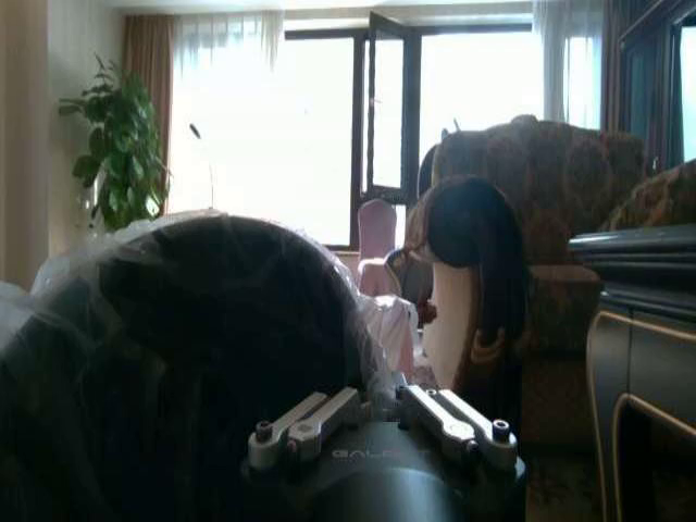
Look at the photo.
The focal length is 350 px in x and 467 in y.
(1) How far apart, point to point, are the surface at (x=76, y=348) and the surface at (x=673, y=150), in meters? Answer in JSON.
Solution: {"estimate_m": 3.8}
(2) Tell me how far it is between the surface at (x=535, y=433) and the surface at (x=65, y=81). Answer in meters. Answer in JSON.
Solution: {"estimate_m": 3.9}
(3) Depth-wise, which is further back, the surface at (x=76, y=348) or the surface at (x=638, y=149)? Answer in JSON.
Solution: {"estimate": "surface at (x=638, y=149)"}
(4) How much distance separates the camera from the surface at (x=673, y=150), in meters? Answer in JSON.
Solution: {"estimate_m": 2.8}
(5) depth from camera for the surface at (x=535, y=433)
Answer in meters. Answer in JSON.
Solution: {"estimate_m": 1.1}
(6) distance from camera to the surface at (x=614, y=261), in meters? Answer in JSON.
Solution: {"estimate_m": 0.6}
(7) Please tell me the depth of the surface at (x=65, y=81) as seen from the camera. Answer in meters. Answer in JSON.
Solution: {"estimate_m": 3.1}
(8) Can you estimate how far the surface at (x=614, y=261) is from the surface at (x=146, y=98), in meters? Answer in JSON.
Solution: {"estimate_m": 3.6}
